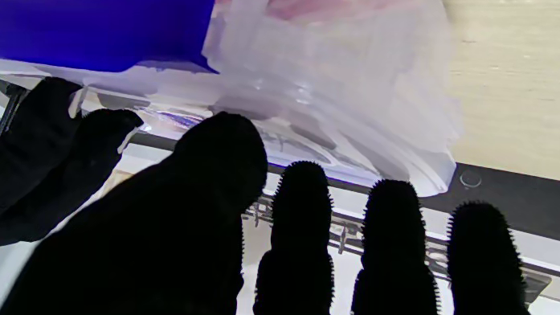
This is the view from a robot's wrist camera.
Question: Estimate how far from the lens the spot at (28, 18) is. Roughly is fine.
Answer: 12 centimetres.

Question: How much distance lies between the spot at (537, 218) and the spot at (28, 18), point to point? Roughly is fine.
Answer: 49 centimetres.

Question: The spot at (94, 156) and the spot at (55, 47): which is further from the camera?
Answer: The spot at (94, 156).

